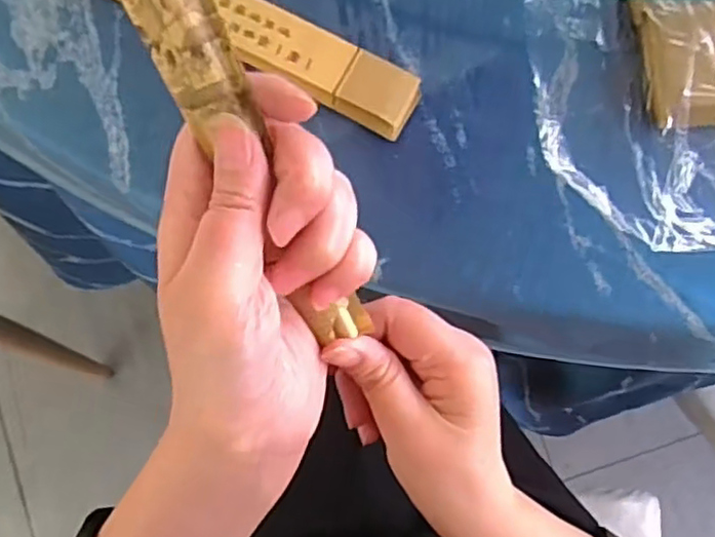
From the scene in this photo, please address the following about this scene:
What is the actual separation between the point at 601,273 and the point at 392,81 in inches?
6.00

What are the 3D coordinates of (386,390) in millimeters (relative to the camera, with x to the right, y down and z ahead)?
(13, 54, 290)

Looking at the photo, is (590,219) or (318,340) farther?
(590,219)

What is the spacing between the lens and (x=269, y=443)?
0.26m

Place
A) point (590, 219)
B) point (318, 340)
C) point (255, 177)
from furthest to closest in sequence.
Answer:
point (590, 219)
point (318, 340)
point (255, 177)

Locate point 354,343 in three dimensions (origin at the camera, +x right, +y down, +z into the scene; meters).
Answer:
(0.000, 0.033, 0.286)

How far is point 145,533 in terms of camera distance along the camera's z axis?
0.915ft

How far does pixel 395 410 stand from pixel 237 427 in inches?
2.82

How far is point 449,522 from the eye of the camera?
0.29 metres

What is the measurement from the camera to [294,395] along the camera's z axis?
26.7 cm

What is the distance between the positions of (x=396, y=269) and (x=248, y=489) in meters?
0.15

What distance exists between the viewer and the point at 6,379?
3.555ft

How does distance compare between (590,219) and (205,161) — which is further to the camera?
(590,219)

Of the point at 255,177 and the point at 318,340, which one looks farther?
the point at 318,340

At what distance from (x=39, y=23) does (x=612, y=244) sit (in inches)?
13.12

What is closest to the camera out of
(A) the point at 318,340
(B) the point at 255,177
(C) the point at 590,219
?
(B) the point at 255,177

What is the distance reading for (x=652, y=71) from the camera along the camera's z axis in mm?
381

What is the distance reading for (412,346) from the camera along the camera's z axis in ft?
0.95

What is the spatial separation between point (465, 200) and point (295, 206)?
0.15m

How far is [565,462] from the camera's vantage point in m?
1.01

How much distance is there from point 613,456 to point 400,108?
2.688 ft

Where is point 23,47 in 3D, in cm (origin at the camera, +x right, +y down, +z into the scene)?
(-17.5, -11.2, 41.6)

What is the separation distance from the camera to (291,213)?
9.93 inches
